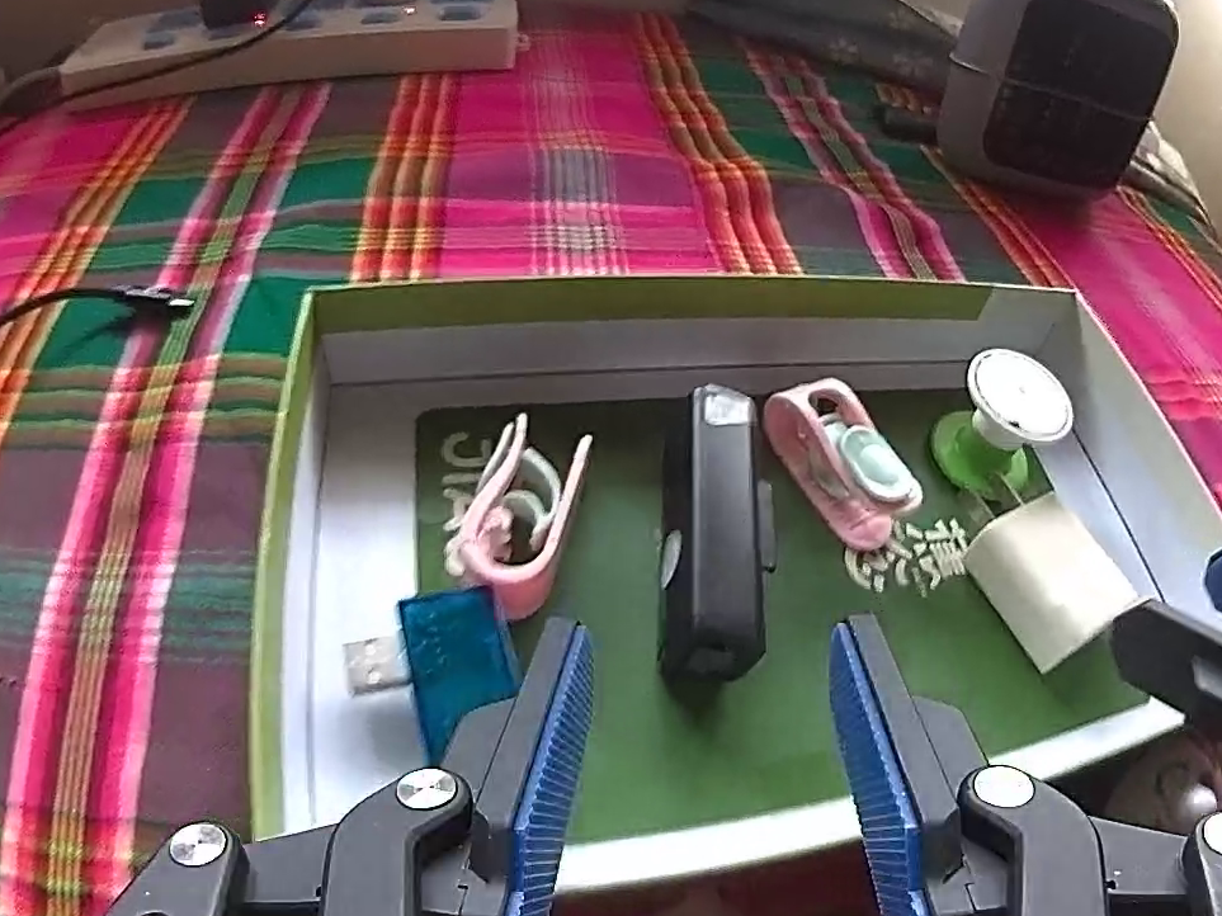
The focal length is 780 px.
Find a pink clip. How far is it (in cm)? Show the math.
Location: (477, 551)
Endpoints: (470, 502), (567, 534)
Apparent size = sqrt((567 - 470)**2 + (534 - 502)**2) = 102 px
Physical size ~ 2.3 cm
Distance from the camera = focal length * physical size / apparent size = 780 * 2.3 / 102 = 17.6 cm
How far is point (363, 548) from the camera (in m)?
0.174
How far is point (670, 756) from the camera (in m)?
0.157
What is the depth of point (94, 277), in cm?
21.5
